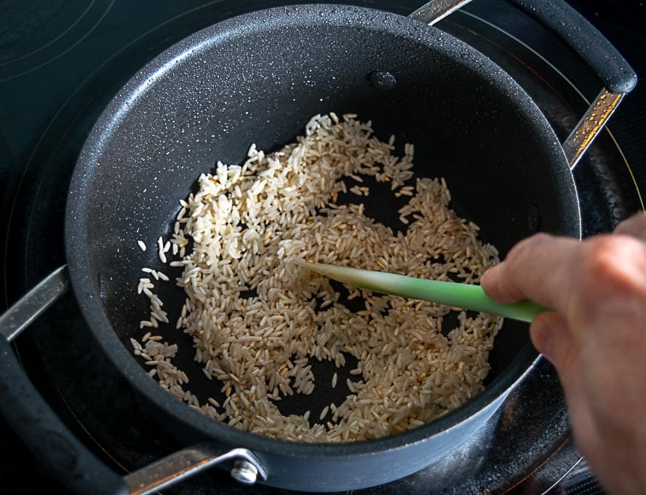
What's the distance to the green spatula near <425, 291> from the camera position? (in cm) 39.1 cm.
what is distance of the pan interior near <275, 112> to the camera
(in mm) 476 mm.
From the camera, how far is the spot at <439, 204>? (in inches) 18.7 in.
